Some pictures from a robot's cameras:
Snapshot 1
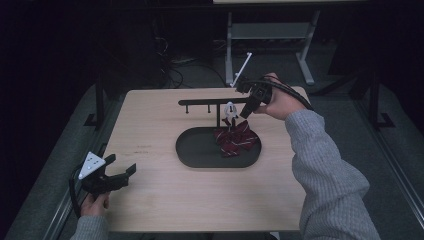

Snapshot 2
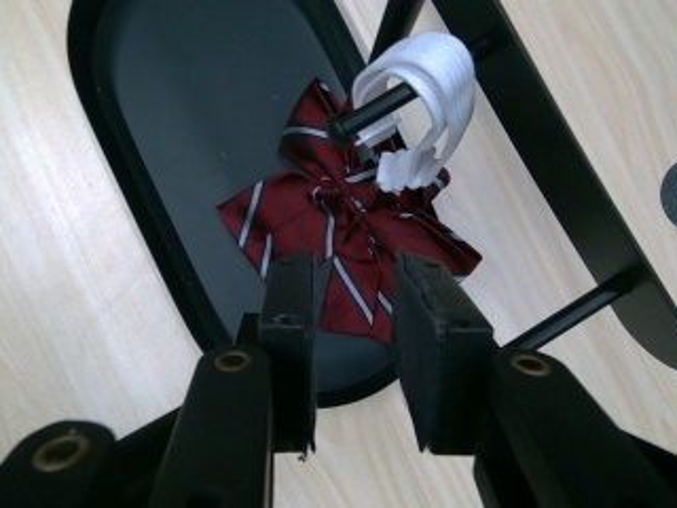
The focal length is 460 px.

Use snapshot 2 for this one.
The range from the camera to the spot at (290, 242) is 28.2 cm.
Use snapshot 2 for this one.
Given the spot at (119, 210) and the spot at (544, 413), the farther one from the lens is the spot at (119, 210).
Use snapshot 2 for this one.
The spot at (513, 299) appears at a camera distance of 30.3 cm.
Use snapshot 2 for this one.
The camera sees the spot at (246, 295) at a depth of 28.3 cm.
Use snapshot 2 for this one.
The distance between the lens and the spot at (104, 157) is 27.8 cm.
